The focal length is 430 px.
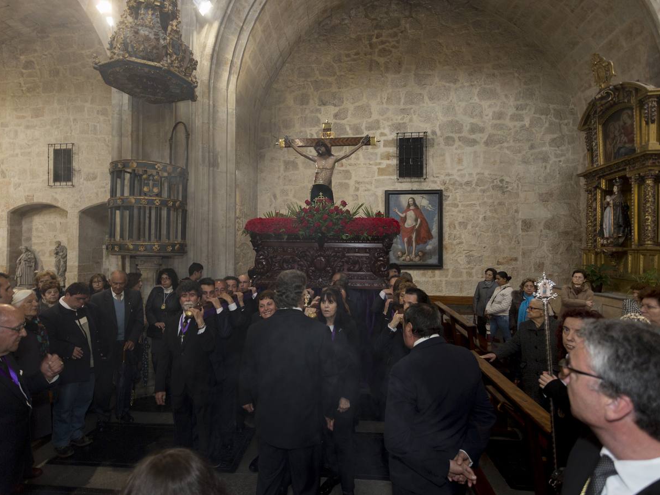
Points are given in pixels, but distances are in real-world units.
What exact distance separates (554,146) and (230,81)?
312 inches

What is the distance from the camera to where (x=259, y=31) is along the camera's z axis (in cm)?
846

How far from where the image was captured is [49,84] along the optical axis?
10861mm

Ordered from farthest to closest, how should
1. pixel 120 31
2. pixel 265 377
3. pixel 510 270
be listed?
pixel 510 270, pixel 120 31, pixel 265 377

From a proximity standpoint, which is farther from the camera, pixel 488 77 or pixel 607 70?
pixel 488 77

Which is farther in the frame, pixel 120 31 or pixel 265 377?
pixel 120 31

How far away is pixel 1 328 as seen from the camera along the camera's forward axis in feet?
7.47

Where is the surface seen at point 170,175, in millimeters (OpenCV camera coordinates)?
(-2183, -987, 5839)

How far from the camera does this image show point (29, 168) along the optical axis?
35.9ft

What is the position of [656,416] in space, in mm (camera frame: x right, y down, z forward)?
(810, 419, 1075)

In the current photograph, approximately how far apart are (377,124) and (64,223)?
28.1 ft

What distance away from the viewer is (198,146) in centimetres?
665

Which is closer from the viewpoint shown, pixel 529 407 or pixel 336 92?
pixel 529 407

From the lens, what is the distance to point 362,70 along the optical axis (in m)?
11.1

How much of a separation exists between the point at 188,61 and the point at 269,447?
4.64 meters

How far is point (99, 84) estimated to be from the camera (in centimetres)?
1078

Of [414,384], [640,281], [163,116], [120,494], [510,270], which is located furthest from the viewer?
[510,270]

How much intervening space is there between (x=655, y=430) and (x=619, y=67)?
10.5m

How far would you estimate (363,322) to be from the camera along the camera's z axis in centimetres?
562

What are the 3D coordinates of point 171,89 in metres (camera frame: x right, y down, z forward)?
(-1.99, -1.97, 5.35)

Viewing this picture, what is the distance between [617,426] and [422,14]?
11.7m

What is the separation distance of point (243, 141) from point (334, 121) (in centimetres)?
271

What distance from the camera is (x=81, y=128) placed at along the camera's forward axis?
10864 mm
